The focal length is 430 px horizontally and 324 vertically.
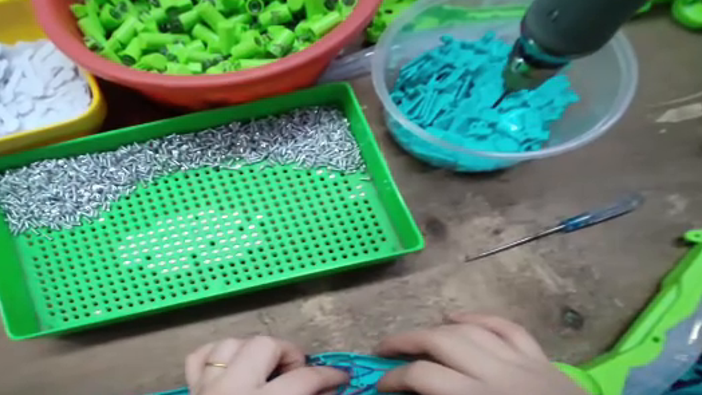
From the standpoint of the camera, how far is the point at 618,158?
13.60 inches

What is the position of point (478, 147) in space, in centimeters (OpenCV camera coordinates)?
(7.8, -3.7, 31.4)

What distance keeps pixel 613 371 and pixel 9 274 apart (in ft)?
1.176

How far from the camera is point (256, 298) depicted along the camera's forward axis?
26.2 cm

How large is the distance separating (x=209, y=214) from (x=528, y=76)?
0.188 meters

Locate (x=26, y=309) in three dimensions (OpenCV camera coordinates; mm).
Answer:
(-193, 82, 221)

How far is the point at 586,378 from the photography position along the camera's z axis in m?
0.237

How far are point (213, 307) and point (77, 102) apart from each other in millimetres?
190

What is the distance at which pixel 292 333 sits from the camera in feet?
0.822

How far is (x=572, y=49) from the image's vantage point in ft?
0.689

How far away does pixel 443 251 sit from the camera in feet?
0.968

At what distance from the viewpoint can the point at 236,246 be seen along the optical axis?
267 mm

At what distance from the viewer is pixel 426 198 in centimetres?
31.4

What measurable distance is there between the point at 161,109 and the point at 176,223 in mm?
104

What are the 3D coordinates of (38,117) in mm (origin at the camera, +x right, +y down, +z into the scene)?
(-200, -67, 285)

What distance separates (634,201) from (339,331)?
220mm

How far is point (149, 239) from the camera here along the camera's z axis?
26.2 centimetres
